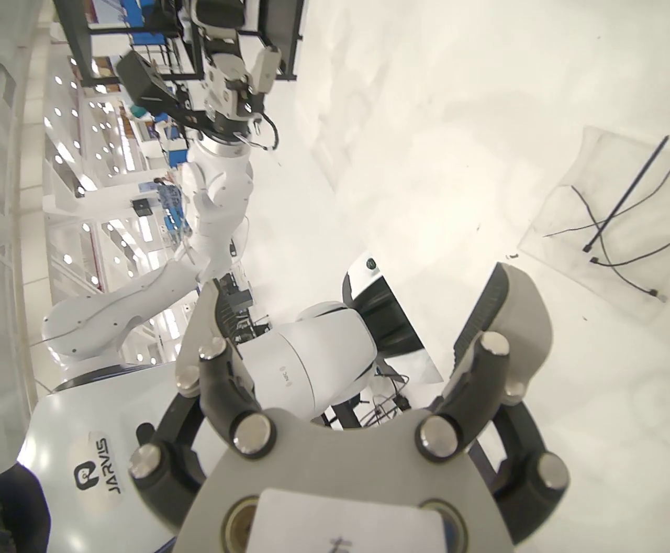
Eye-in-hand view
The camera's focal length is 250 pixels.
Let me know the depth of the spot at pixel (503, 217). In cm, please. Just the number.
23.3
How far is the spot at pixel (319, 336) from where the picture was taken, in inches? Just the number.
21.8
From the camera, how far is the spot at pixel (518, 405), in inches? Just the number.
3.0
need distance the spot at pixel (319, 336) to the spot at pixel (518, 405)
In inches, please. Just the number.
19.8
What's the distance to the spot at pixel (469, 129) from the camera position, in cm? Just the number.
23.4
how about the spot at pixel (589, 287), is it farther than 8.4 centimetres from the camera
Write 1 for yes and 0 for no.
1
